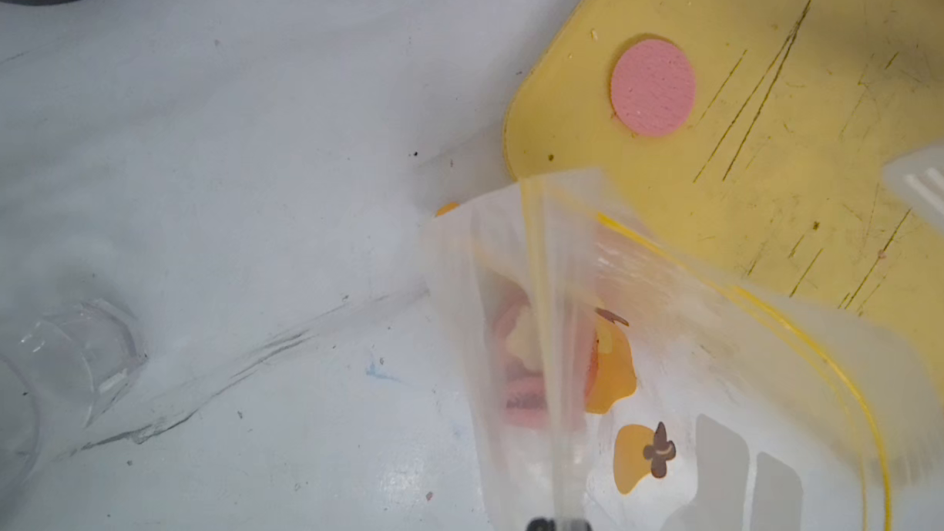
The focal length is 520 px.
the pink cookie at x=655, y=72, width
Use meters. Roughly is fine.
My estimate is 0.04 meters.

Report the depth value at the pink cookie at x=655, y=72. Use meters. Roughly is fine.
0.25 meters from the camera.

